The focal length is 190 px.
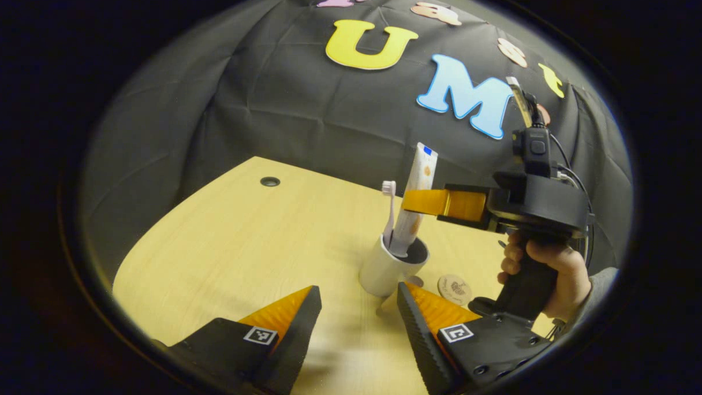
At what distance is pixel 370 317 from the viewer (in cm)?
23.0

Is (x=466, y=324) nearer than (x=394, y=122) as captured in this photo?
Yes

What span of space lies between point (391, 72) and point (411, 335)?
76.3 centimetres

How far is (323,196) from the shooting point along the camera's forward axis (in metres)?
0.515

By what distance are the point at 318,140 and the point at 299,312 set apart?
2.125ft

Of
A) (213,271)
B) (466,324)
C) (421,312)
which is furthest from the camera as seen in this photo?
(213,271)

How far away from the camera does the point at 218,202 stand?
35.6 centimetres

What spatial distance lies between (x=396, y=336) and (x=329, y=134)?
680 mm

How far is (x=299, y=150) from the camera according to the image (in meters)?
0.665

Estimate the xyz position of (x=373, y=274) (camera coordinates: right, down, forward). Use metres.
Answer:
(0.035, 0.137, 0.265)

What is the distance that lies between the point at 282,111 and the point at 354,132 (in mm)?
296

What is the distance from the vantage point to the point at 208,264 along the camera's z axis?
22.1cm

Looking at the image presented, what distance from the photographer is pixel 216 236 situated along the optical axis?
10.97 inches

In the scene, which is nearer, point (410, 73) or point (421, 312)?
point (421, 312)

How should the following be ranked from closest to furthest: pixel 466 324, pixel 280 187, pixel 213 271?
pixel 466 324 → pixel 213 271 → pixel 280 187

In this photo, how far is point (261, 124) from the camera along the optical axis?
24.49 inches

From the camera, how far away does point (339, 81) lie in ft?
1.792

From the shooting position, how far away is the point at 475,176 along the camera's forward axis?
0.670 meters

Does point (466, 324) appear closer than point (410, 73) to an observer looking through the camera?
Yes

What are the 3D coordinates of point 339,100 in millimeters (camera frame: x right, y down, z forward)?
(-44, -394, 579)

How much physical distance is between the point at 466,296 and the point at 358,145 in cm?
62.6

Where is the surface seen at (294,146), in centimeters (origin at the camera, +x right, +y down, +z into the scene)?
(-21.7, -22.3, 66.0)

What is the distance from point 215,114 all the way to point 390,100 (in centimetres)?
76.2
